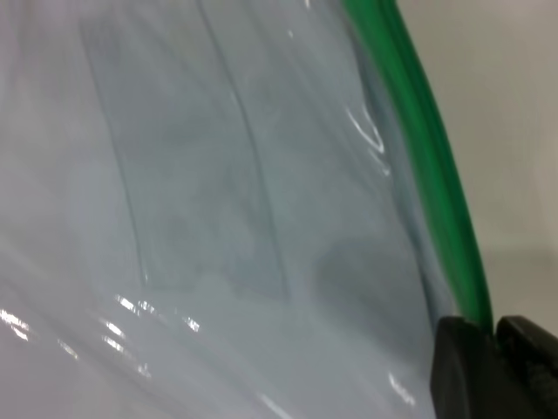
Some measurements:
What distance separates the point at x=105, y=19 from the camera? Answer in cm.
Roughly 22.5 centimetres from the viewpoint.
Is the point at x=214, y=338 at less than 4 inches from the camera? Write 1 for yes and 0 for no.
0
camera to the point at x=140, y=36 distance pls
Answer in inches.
It's 8.8 inches away.
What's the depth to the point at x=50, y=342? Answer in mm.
Close to 212 millimetres.
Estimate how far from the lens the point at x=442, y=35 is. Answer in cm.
Around 21.6 centimetres.
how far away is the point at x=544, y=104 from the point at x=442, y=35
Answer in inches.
1.9 inches or so.
